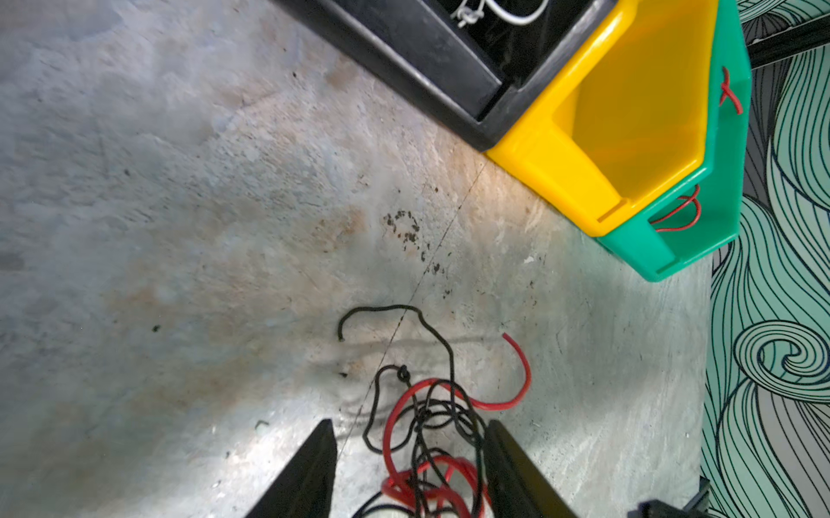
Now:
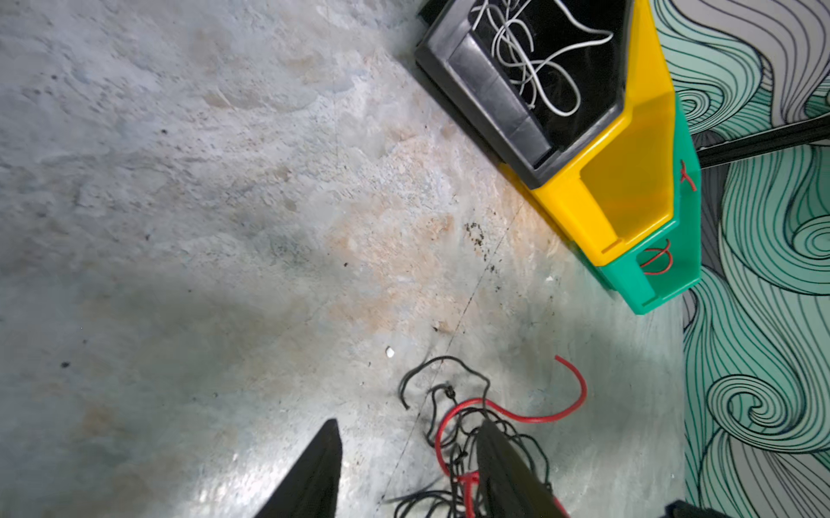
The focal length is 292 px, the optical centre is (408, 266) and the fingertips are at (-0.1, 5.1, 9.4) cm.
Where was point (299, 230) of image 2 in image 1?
[39, 298]
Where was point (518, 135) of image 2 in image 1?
[443, 69]
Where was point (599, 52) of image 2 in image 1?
out of view
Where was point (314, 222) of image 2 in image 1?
[72, 278]
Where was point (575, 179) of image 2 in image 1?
[547, 127]
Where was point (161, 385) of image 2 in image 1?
out of view
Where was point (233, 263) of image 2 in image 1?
out of view
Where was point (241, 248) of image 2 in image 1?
out of view
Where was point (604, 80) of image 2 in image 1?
out of view
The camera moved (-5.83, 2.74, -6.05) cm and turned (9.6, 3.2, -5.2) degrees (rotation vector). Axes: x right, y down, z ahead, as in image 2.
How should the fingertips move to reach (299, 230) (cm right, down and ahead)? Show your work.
In image 1: (39, 298)
Lens distortion: small
Corrected for the turn = (39, 298) rotated by (-9.6, -3.2, 5.2) degrees = (-21, 315)
Shift in x = -21 - 299 = -320 px
Pixels from centre = -21 - 408 = -429 px
Depth = (focal length · move right - pixels from centre · move ahead) / shift = (292 · (-5.83) - (-429) · (-6.05)) / (-320) = (-1702.36 - 2595.45) / (-320) = -4297.81 / (-320) = 13.4 cm
Right of the camera = (x - centre x) · depth / focal length = (299 - 408) · 13.4 / 292 = -5.0 cm
Down from the camera = (y - centre y) · depth / focal length = (230 - 266) · 13.4 / 292 = -1.7 cm
Offset = (right, down, depth) - fingertips = (-5.0, -1.7, 13.4) - (-0.1, 5.1, 9.4) = (-4.9, -6.8, 4.0) cm
Would closing now pinch that exact spot? no
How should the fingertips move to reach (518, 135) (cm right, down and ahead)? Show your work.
In image 1: (443, 69)
Lens distortion: small
Corrected for the turn = (443, 69) rotated by (-9.6, -3.2, 5.2) degrees = (438, 137)
Shift in x = 438 - 518 = -80 px
Pixels from centre = 438 - 408 = 30 px
Depth = (focal length · move right - pixels from centre · move ahead) / shift = (292 · (-5.83) - 30 · (-6.05)) / (-80) = (-1702.36 - (-181.5)) / (-80) = -1520.86 / (-80) = 19.0 cm
Right of the camera ≈ 7.2 cm
Down from the camera ≈ -8.0 cm
Offset = (right, down, depth) - fingertips = (7.2, -8.0, 19.0) - (-0.1, 5.1, 9.4) = (7.3, -13.1, 9.6) cm
Would closing now pinch that exact spot? no
